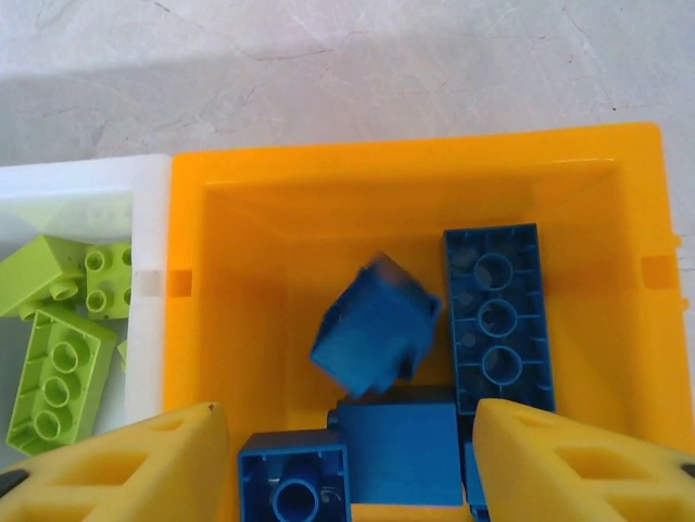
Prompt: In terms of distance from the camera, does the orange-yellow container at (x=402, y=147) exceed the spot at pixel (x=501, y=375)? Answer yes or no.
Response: no

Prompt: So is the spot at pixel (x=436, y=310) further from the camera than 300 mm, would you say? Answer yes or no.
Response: no

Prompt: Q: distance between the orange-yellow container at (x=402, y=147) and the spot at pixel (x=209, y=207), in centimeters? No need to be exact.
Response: About 5 cm, straight-line.

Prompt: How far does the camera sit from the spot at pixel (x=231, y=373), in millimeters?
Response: That's 123 mm.

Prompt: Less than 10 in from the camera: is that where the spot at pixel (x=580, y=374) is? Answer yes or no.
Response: yes

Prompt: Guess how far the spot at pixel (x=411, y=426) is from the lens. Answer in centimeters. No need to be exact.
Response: Roughly 13 cm from the viewpoint.

